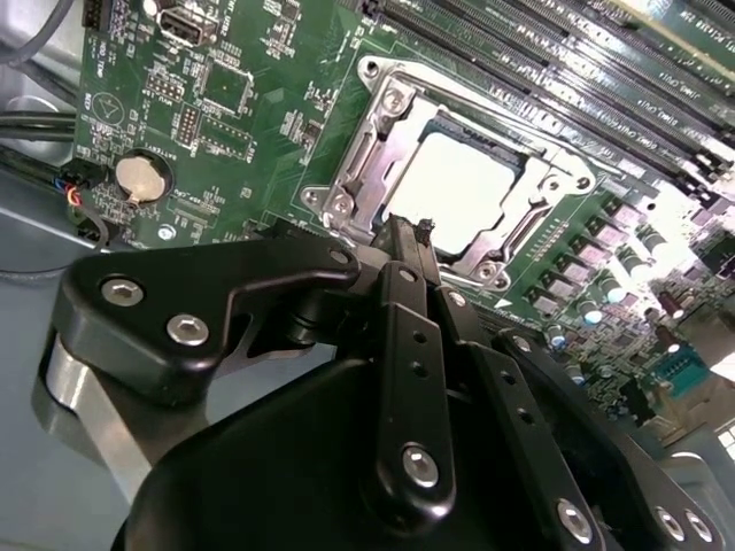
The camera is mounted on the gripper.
- Estimate how far from the lens the coin battery at [141, 175] is.
- I'd say 0.182m.
- For this image, determine the depth of the surface at [494, 148].
- Depth: 0.171m.
- Let me know the depth of the surface at [216, 118].
- 0.174m, roughly.
- Compare the surface at [480, 364] with the cpu cover at [369, 148]: which one is closer to the camera?
- The surface at [480, 364].
- So how much further back is the surface at [663, 356] than the surface at [276, 260], then?
- 0.132m farther.
- Is the camera closer to the surface at [292, 393] than to the surface at [693, 459]? Reply YES or NO.
- YES.
- Could you tell me how far apart the coin battery at [141, 175] and the cpu cover at [369, 148] really are?
- About 0.093m.
